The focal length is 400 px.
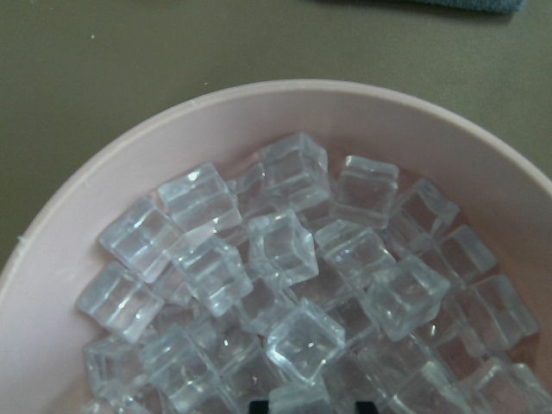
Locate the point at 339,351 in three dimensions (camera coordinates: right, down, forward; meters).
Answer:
(0.025, 0.058, 0.160)

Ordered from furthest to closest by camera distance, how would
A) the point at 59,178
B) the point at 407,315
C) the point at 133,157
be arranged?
the point at 59,178 > the point at 407,315 > the point at 133,157

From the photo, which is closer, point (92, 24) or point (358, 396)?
point (358, 396)

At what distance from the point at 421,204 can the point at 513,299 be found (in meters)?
0.05

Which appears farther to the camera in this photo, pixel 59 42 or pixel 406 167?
pixel 59 42

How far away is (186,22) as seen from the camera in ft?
0.78

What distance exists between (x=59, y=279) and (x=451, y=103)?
0.697 ft

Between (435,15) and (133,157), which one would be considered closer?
(133,157)

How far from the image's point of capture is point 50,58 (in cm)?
23.8

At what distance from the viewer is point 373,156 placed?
152mm

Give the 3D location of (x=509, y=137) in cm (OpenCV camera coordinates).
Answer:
(12.9, -3.8, 22.1)

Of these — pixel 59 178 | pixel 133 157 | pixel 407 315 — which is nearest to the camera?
pixel 133 157

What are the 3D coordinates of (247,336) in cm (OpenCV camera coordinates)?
(-1.2, 5.4, 16.4)

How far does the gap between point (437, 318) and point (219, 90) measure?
165mm

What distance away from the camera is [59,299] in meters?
0.15

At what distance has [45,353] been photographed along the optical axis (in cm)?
14.7

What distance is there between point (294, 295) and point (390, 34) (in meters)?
0.16

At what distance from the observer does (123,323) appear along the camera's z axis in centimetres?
16.2

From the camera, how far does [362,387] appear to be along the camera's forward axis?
157 millimetres

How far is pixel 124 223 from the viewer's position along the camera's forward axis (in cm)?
15.4

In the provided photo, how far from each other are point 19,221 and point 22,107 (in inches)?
2.66

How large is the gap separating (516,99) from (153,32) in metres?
0.21

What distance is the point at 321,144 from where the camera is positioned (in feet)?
0.51
